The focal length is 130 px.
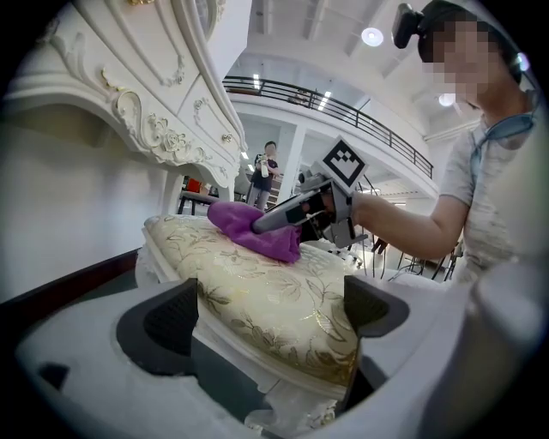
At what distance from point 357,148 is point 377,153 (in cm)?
66.5

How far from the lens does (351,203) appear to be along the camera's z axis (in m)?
0.161

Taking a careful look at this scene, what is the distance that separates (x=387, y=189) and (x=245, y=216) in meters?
5.978

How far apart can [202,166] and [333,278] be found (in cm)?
39.8

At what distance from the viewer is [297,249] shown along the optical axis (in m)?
0.175

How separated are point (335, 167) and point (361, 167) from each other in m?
0.044

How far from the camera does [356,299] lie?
61 millimetres

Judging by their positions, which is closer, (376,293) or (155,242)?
(376,293)

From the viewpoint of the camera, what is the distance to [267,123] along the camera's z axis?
9.552ft

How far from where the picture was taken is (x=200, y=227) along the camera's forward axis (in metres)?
0.181

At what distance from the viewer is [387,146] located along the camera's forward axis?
2578mm

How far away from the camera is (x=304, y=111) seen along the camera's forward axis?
92.97 inches

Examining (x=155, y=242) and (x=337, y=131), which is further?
(x=337, y=131)

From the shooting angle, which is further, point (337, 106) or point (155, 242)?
point (337, 106)

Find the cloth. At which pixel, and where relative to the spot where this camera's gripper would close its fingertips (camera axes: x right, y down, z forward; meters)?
(248, 231), offset (-0.045, -0.031, 0.073)

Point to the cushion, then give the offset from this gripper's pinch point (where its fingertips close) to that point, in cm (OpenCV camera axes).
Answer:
[266, 291], offset (-1.4, 0.3, -2.2)

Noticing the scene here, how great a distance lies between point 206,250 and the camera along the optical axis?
124 mm

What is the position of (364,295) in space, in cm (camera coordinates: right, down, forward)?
(4.9, 4.3, 5.5)

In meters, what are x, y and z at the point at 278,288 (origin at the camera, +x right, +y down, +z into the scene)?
(0.003, 0.057, 0.094)
